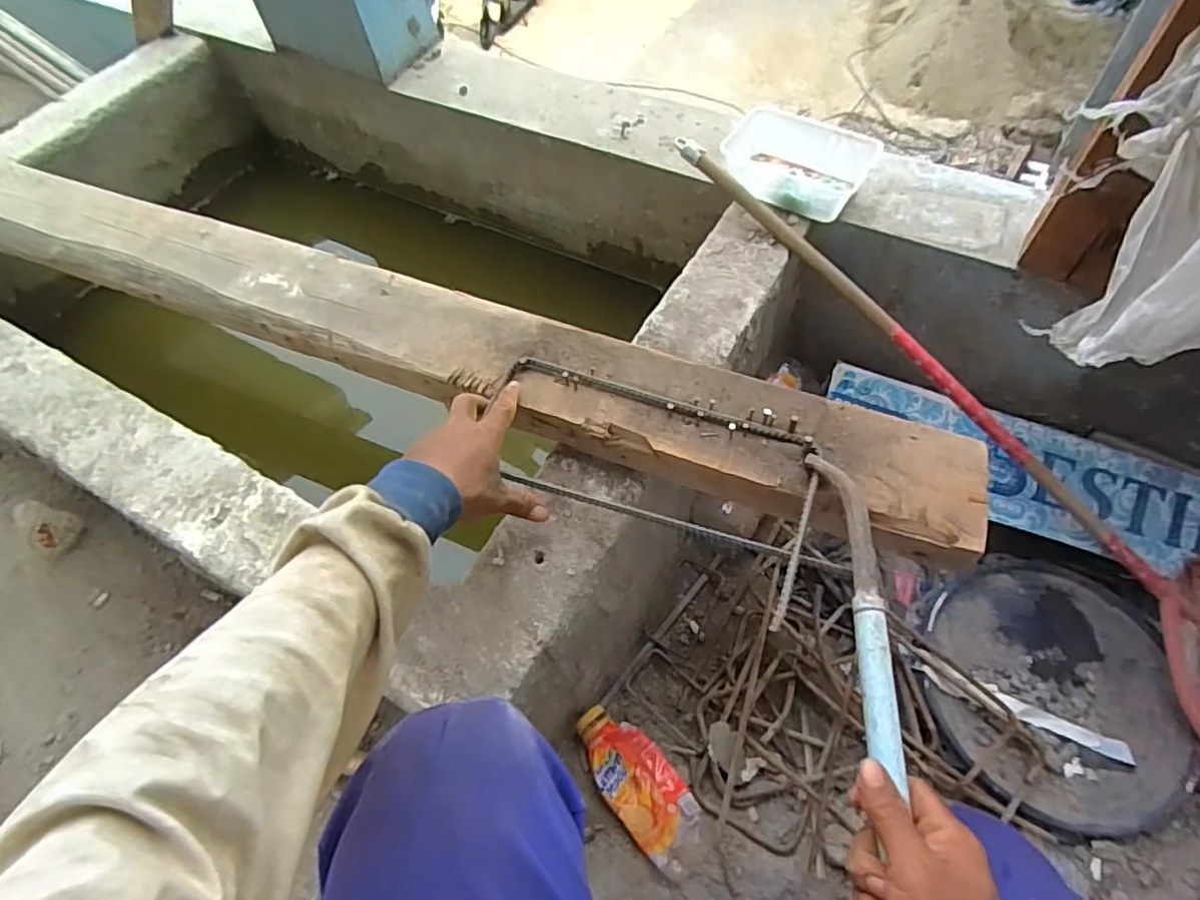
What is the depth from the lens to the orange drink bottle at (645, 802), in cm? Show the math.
Edge pixels: (576, 721), (683, 868)
Real size across the view ≈ 20.1 cm
Apparent size = sqrt((683 - 576)^2 + (868 - 721)^2) = 182 px
Focal length ≈ 650 px
Depth = focal length * real size / apparent size = 650 * 20.1 / 182 = 71.8 cm
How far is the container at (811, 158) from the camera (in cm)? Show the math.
Edge pixels: (724, 139), (860, 187)
Real size across the view ≈ 17.8 cm
Apparent size = sqrt((860 - 724)^2 + (187 - 139)^2) = 144 px
Depth = focal length * real size / apparent size = 650 * 17.8 / 144 = 80.3 cm
